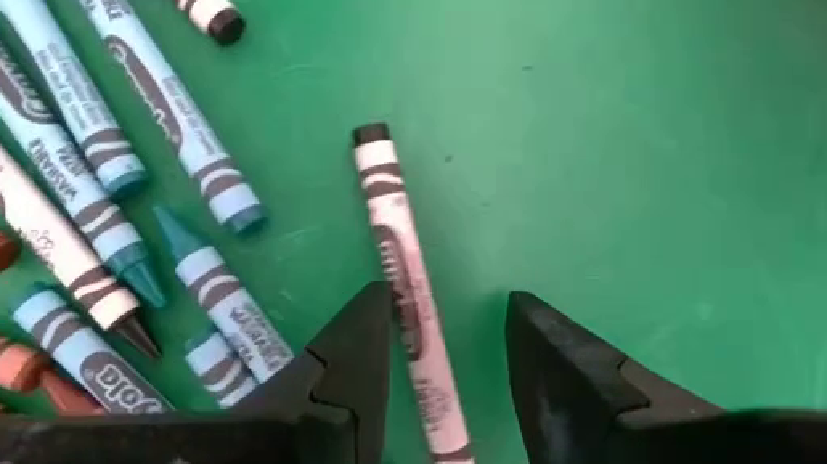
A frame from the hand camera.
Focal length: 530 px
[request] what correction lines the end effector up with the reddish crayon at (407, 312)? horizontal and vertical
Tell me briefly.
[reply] The move is 0.9 centimetres to the left and 0.1 centimetres up.
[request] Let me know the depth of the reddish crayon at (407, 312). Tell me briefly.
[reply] Depth: 10.9 centimetres.
